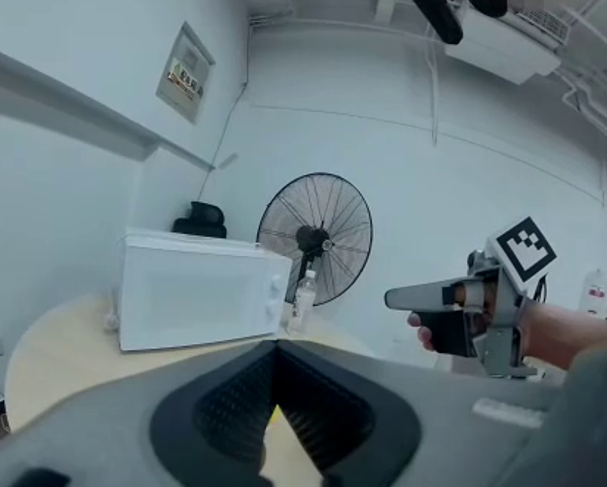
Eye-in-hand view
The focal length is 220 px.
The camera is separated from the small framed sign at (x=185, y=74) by 1.09 meters.
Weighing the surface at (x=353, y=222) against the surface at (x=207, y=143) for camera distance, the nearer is the surface at (x=353, y=222).
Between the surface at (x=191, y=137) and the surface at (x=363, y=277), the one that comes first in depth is the surface at (x=191, y=137).
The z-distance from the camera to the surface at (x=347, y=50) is 1.67 meters.
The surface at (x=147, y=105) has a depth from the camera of 0.87 meters.
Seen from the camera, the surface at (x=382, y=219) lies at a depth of 1.74 meters.
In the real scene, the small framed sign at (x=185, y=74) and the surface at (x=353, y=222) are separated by 1.44 meters, point to point.
